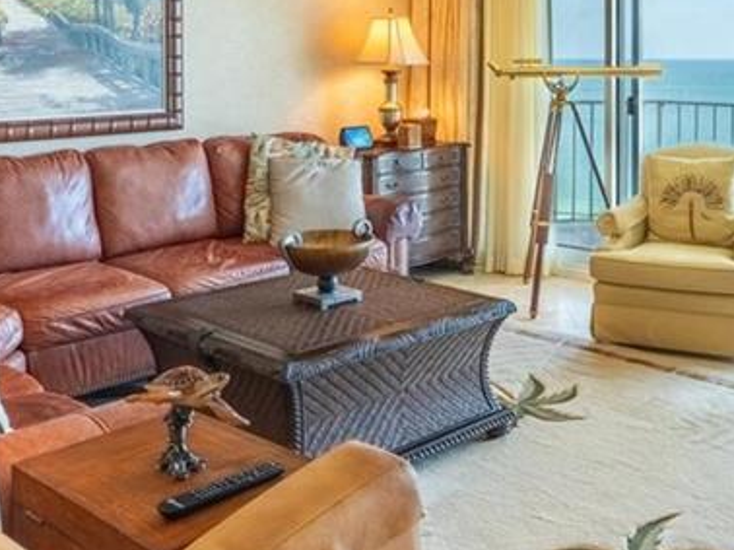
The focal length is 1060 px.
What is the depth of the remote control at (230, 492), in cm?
180.3
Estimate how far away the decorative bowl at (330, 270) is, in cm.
327.0
